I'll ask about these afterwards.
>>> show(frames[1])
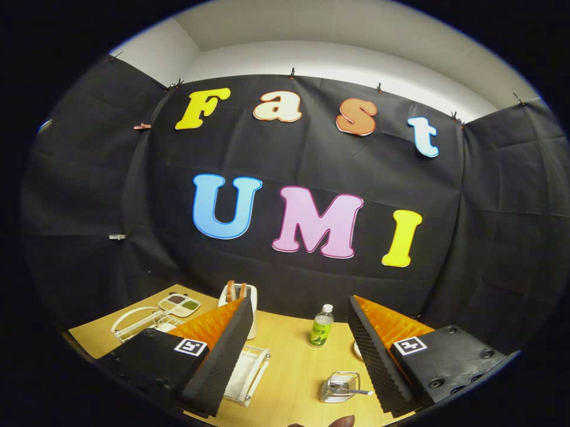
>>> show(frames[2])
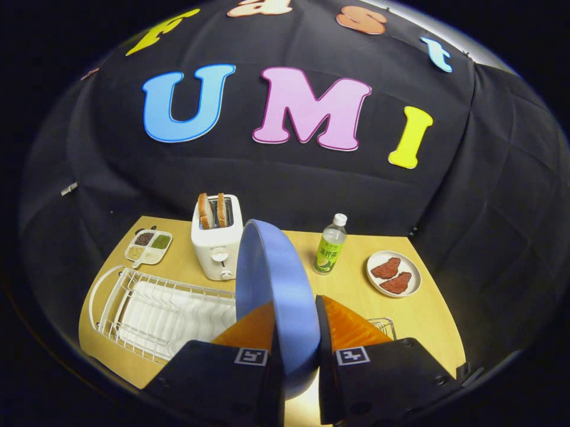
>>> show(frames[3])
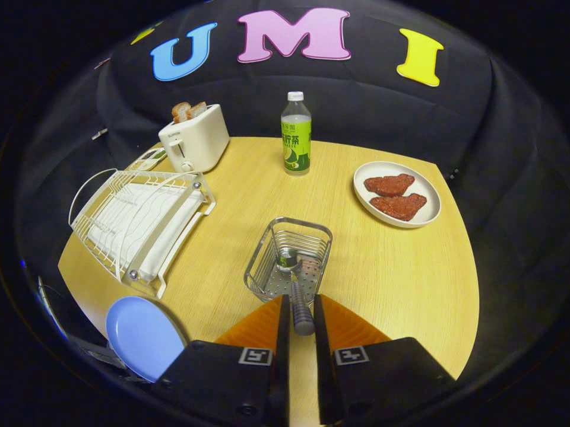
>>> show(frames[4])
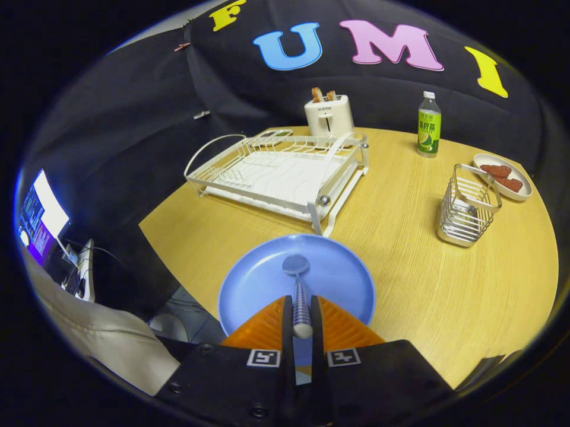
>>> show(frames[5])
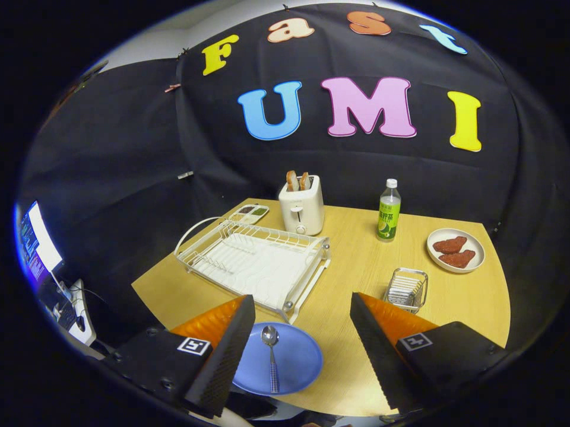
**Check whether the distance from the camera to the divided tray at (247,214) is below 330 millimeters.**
nope

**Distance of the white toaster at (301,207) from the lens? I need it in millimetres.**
572 millimeters

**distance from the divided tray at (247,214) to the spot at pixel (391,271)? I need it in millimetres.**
616 millimeters

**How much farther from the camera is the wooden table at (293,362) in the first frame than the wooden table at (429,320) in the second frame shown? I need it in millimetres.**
67 millimeters

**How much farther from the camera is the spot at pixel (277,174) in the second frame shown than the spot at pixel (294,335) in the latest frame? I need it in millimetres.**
320 millimeters

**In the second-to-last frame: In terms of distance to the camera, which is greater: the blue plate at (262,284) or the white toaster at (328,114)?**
the white toaster

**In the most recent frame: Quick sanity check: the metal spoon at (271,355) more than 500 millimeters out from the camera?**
nope

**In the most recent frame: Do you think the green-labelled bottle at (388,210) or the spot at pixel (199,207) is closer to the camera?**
the green-labelled bottle at (388,210)

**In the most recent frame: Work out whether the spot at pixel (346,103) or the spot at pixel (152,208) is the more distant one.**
the spot at pixel (152,208)

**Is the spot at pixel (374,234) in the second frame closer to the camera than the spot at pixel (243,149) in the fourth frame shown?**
nope

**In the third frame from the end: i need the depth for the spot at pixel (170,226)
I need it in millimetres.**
347 millimeters

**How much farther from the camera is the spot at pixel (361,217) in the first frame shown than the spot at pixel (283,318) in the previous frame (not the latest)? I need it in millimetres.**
667 millimeters

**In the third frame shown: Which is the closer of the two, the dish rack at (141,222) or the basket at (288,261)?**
the basket

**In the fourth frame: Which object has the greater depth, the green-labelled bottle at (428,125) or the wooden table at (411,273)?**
the green-labelled bottle

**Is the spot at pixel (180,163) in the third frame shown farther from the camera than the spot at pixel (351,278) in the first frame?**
nope

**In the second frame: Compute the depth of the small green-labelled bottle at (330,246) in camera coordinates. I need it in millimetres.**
456 millimeters

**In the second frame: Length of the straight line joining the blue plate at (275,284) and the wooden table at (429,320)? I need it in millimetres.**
584 millimeters

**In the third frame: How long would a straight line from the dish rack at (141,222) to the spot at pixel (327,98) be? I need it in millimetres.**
645 millimeters

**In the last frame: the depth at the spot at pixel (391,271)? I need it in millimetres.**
426 millimeters

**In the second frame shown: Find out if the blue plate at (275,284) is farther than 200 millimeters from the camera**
nope

